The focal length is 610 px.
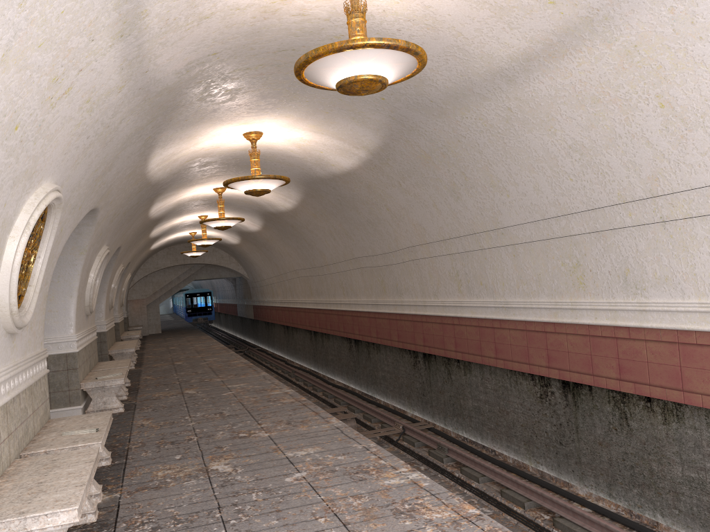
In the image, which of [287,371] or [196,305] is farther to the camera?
[196,305]

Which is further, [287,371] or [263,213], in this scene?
[287,371]

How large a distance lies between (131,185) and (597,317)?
644 centimetres

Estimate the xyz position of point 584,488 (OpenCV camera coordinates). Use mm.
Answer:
(2663, 2591, 7147)

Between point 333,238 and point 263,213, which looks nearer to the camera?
point 333,238

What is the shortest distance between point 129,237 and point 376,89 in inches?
421

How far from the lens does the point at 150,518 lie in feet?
15.2

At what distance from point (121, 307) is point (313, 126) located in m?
16.2

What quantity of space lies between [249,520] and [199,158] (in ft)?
22.9

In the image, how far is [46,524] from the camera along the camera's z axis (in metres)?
3.45

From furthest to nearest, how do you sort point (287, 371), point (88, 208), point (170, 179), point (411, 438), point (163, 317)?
point (163, 317) > point (287, 371) > point (170, 179) > point (411, 438) > point (88, 208)

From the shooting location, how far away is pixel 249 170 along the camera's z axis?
1199cm

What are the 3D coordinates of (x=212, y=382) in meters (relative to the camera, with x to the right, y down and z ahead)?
(-2.65, 2.18, 11.45)

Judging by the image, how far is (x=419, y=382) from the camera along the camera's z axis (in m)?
11.4

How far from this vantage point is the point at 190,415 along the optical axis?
27.9 ft

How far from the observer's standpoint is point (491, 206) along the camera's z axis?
7.86 m

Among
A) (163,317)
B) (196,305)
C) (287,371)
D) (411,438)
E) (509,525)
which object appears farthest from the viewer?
(163,317)

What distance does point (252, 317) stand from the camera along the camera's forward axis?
97.4 ft

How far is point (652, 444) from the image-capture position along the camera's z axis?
6095mm

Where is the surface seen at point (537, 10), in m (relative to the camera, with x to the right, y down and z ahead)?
(1.44, -2.02, 4.85)

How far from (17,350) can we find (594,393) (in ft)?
19.0

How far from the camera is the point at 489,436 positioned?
360 inches

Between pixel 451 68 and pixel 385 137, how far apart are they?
235 centimetres
